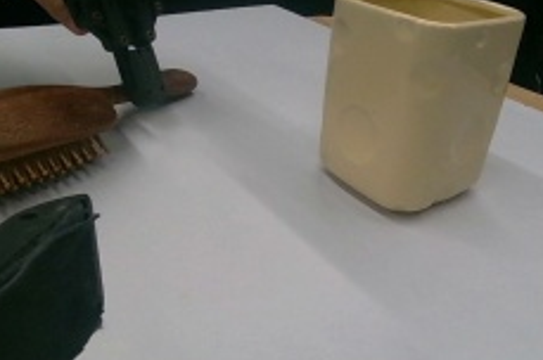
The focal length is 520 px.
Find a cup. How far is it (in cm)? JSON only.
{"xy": [423, 39], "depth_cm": 23.8}
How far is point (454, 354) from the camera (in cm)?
21.2
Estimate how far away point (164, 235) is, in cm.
26.6
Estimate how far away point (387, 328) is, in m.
0.222
